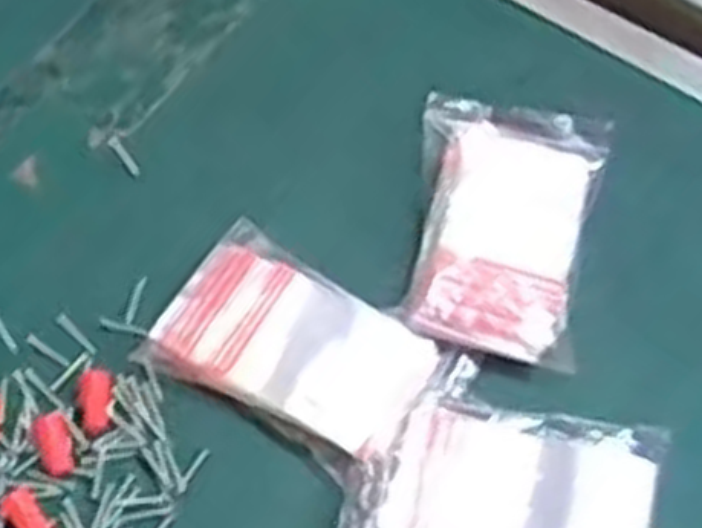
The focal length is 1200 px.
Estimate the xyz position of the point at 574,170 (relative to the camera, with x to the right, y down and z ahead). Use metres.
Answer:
(0.094, -0.039, 0.505)

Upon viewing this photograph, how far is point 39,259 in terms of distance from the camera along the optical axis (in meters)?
0.49

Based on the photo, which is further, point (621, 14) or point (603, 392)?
point (621, 14)

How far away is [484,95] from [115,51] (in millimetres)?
167

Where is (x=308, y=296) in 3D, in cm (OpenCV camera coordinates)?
(-1.7, 1.2, 46.2)

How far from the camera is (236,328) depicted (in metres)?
0.46

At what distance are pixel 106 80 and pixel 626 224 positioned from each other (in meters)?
0.23

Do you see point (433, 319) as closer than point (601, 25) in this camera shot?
Yes

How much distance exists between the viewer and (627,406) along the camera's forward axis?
1.499 ft

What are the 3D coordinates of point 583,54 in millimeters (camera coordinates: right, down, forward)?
(104, -94, 537)

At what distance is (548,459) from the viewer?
435 mm

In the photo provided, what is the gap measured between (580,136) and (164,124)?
0.18 m

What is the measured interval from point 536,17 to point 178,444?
25.2cm

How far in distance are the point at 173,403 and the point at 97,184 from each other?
0.359 ft

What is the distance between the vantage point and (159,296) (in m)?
0.48

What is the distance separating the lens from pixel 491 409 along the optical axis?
0.45 m

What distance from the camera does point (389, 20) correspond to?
1.804ft

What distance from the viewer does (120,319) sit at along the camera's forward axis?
47.8cm

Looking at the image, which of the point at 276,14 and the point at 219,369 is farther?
the point at 276,14

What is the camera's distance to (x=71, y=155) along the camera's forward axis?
1.697 ft

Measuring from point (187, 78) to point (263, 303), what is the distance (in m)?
0.13
